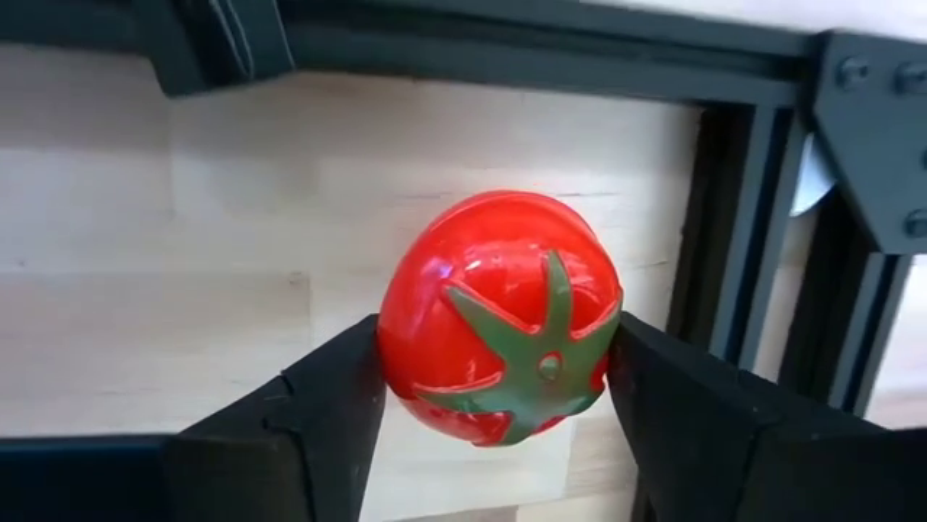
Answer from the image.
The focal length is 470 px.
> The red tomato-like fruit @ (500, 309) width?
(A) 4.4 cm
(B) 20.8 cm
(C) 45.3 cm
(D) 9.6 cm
(A) 4.4 cm
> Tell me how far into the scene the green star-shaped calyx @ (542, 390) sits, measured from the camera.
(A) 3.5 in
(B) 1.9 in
(A) 3.5 in
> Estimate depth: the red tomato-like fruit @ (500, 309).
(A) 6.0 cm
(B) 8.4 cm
(B) 8.4 cm
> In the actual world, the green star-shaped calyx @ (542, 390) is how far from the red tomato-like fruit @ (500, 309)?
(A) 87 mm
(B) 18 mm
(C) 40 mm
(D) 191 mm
(B) 18 mm
